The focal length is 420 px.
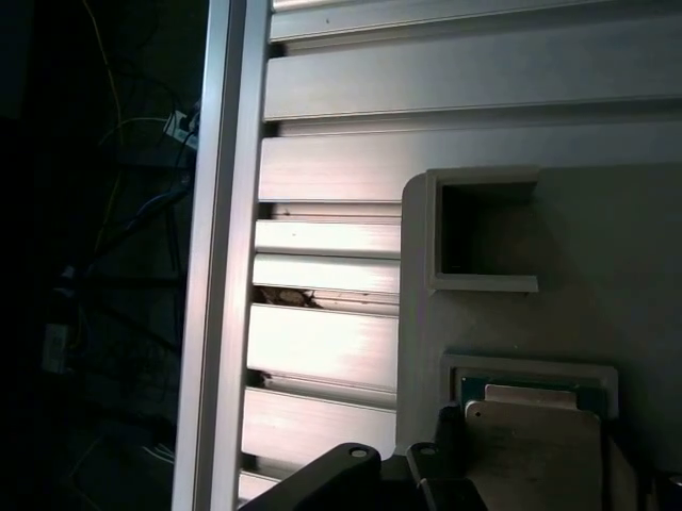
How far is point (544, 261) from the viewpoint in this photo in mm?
160

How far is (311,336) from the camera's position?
203mm

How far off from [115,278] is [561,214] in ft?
4.275

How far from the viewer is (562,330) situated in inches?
6.21

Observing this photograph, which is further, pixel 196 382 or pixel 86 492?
pixel 86 492

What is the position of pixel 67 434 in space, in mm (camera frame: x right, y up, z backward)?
(-825, -524, -1261)

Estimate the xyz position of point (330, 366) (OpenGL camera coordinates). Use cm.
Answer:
(-0.5, -5.0, -19.9)

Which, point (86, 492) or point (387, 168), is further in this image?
point (86, 492)

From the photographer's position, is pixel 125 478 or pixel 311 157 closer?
pixel 311 157

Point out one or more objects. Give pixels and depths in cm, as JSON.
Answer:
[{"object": "chip", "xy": [533, 427], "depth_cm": 13.0}]

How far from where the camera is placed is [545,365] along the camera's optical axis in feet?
0.479

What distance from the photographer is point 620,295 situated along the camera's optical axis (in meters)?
0.154

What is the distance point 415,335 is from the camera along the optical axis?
17.1cm

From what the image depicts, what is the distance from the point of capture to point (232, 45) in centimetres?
21.7

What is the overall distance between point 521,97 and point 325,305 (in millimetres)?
125

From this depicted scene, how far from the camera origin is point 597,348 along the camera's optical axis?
15.4 centimetres

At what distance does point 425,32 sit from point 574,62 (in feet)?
0.204

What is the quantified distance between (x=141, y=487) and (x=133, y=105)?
1108mm
